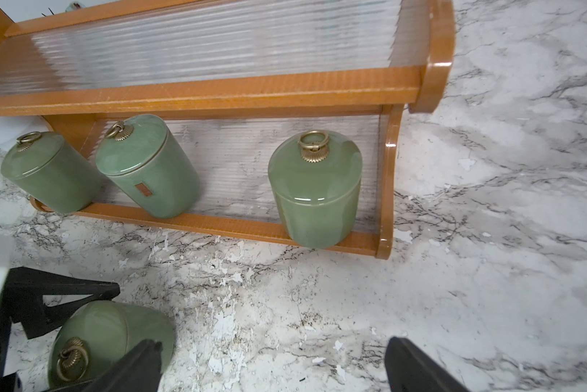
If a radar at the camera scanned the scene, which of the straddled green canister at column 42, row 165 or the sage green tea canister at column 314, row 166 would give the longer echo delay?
The straddled green canister.
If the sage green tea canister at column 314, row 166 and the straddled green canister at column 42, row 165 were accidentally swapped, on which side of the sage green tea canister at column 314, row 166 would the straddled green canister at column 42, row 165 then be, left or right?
Right.
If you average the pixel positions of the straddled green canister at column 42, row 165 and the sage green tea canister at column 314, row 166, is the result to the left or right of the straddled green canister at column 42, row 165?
Right.
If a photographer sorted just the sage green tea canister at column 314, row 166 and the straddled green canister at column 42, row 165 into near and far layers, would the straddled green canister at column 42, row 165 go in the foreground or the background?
The background.
